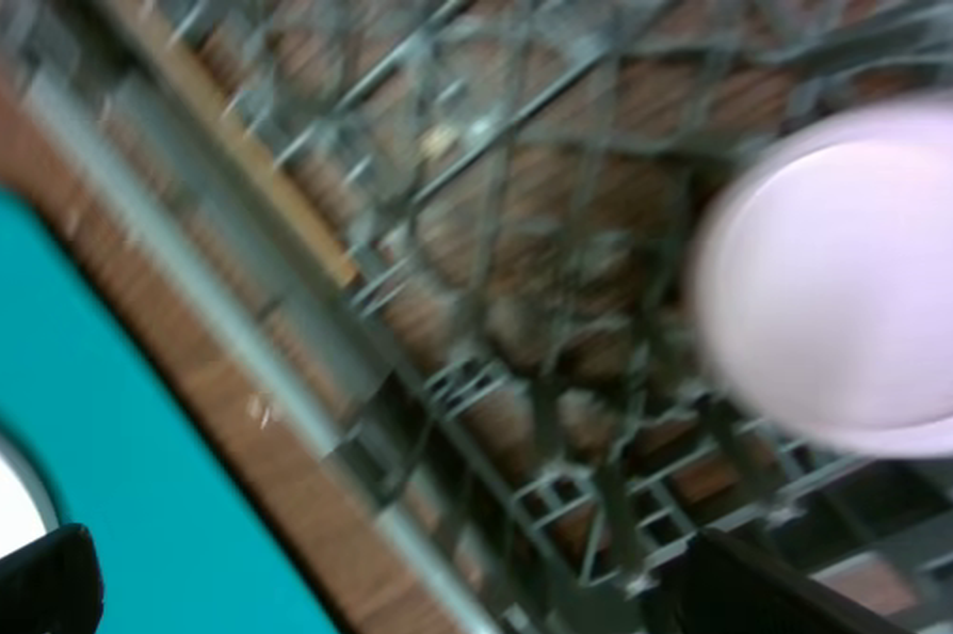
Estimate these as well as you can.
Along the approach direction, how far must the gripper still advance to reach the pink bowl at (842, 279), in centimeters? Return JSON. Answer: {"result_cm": 9.4}
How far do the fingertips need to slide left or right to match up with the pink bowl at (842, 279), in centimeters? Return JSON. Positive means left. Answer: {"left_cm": -12.9}
